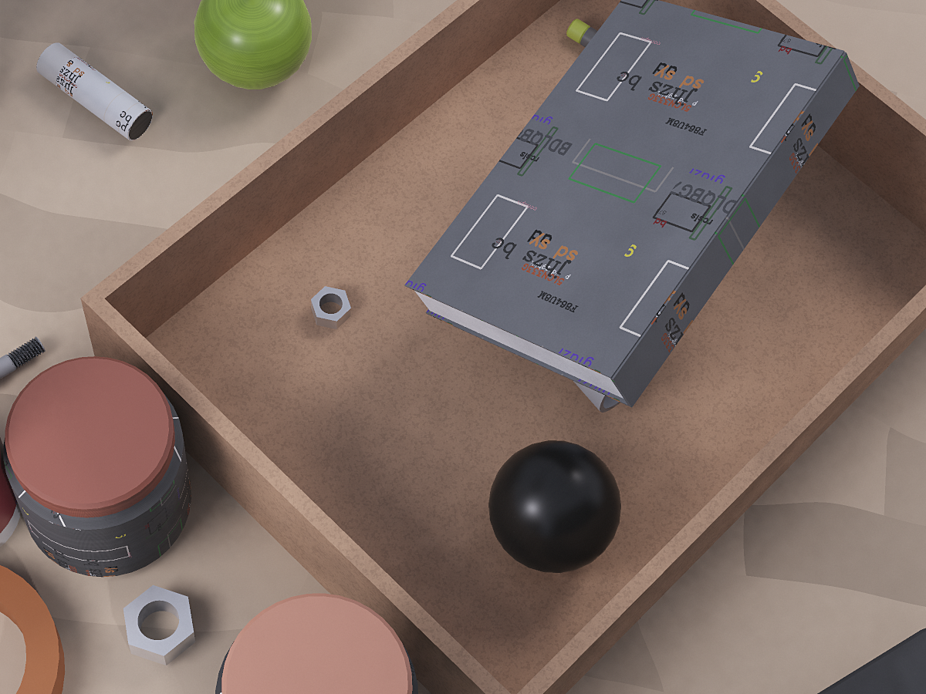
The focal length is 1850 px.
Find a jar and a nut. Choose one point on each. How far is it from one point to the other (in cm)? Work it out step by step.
Jar: pixel (98, 466), depth ≈ 86.2 cm
Nut: pixel (330, 297), depth ≈ 100.6 cm
Difference across the image ≈ 12.8 cm
Depth difference = 100.6 - 86.2 = 14.4 cm
Straight-line distance = √(difference across the image² + depth difference²) = √(12.8² + 14.4²) = 19.3 cm
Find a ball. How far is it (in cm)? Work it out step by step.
Location: (555, 507)
Edge pixels: (488, 506), (620, 506)
Apparent size = 620 - 488 = 132 px
Actual size ≈ 6.5 cm
Distance = focal length × actual size / apparent size = 1850 × 6.5 / 132 = 91.1 cm
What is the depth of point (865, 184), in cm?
107.0
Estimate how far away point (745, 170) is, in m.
0.891
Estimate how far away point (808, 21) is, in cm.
112.2
